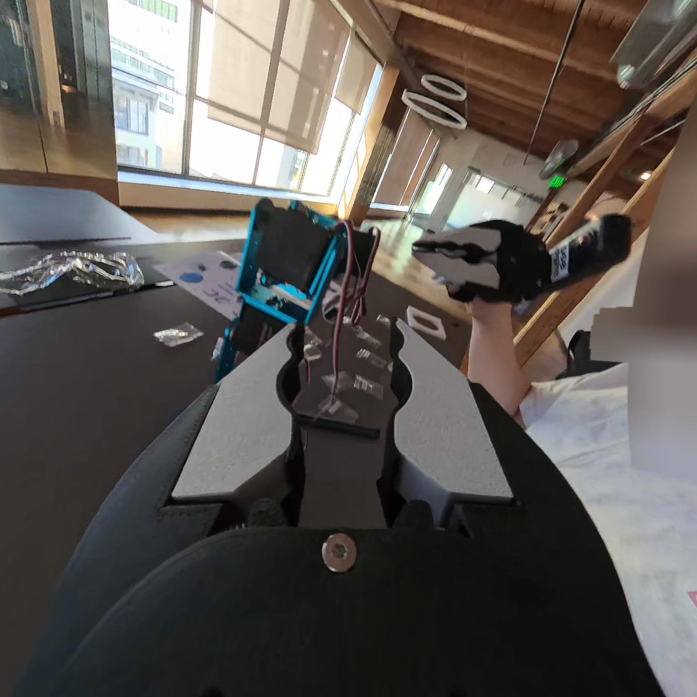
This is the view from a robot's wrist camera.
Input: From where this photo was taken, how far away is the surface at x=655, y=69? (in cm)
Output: 233.0
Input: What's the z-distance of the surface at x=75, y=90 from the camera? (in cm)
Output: 207.3
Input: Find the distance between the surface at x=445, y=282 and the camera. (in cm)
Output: 33.9
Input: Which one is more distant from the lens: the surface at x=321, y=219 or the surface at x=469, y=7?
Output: surface at x=469, y=7
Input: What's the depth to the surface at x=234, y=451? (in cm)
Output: 7.2
